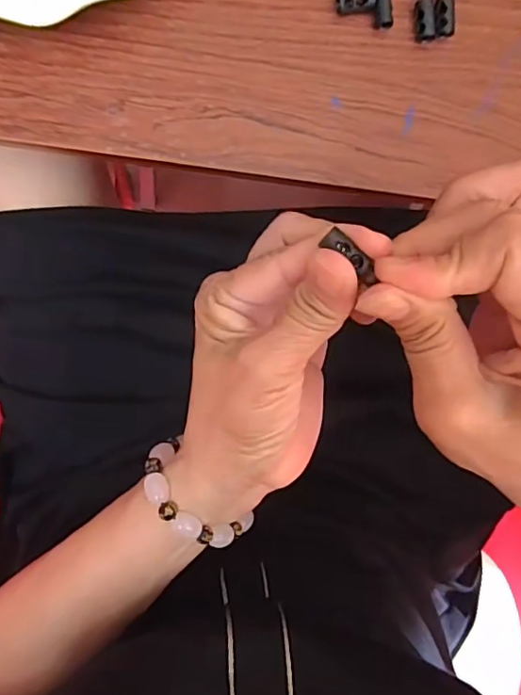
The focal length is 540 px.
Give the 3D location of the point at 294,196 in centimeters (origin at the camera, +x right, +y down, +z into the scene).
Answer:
(4.6, -20.6, 74.5)

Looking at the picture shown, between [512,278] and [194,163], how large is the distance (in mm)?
173

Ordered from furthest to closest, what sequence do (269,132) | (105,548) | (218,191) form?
(218,191) → (269,132) → (105,548)

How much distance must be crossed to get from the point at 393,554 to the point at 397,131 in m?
0.279

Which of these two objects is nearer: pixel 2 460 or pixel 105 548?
pixel 105 548

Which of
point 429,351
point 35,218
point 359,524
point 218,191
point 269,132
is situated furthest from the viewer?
point 218,191

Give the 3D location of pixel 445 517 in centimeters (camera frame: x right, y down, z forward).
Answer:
(14.2, 13.1, 41.8)

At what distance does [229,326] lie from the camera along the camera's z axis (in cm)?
22.1

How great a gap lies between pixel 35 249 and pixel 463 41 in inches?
10.86

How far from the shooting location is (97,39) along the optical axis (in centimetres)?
26.7

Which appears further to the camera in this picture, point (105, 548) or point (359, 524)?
point (359, 524)

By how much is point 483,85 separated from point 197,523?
26.2 cm

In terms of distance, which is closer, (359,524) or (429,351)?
(429,351)

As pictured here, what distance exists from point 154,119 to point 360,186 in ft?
0.358

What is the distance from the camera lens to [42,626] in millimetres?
260

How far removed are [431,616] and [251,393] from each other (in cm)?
27.9

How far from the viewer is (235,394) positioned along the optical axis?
0.670 ft

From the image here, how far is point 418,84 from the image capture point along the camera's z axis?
0.283 m

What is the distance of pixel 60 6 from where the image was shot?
25.0cm

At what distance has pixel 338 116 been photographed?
27.9 centimetres

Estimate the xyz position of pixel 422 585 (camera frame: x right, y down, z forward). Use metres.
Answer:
(0.117, 0.171, 0.391)

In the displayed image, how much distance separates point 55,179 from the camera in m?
0.343

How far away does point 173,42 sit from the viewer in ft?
0.893
